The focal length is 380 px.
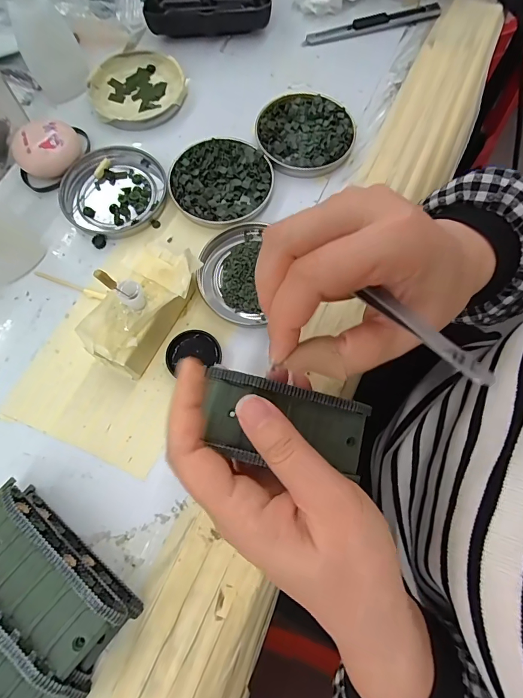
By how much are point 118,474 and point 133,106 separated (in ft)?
0.99

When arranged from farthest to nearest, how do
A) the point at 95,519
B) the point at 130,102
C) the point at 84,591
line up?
the point at 130,102 → the point at 95,519 → the point at 84,591

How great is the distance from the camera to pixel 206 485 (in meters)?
0.17

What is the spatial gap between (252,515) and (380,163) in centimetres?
27.3

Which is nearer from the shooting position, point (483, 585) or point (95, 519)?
point (483, 585)

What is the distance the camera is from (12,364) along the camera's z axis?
259 millimetres

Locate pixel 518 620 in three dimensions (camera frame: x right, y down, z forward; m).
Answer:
(0.101, 0.107, 0.151)

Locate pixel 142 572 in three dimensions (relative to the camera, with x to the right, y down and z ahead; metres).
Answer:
(-0.068, 0.129, 0.220)

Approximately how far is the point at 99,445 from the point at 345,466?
15.2cm

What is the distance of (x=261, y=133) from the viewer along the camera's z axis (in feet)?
1.01

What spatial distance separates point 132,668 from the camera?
0.660 ft

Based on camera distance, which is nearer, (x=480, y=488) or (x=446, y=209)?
(x=480, y=488)

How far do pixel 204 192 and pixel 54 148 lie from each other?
0.382 feet

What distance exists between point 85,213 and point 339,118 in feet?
0.71

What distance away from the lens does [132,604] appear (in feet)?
0.68

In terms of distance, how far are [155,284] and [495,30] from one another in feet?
1.31

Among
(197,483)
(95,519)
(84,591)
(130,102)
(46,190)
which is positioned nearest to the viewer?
(197,483)

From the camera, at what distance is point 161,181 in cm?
30.1

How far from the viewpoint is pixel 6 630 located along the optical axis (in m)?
0.18

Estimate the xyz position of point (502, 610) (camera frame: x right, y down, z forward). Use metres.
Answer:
(0.099, 0.107, 0.157)

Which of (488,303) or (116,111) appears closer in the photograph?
(488,303)

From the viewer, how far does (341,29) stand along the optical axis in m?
0.35

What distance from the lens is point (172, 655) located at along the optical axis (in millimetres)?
203
